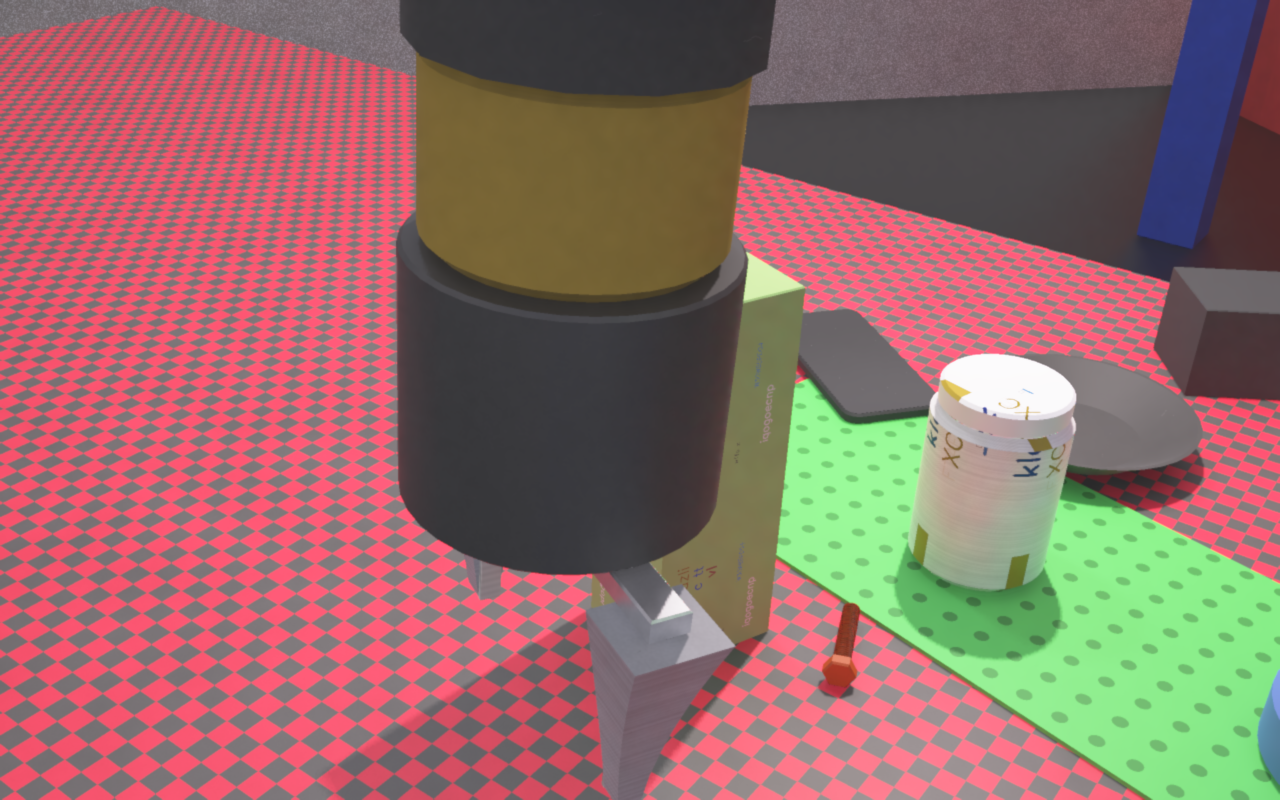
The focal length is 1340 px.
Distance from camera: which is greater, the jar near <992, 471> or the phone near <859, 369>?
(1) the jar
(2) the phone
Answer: 2
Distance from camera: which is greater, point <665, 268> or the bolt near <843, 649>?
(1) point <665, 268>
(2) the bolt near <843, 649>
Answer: 2
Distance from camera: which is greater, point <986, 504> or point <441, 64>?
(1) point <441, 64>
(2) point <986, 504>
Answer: 2
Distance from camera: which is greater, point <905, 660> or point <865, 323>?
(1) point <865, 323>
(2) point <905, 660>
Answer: 1
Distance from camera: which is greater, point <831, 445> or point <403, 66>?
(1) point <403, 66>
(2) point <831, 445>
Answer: 1
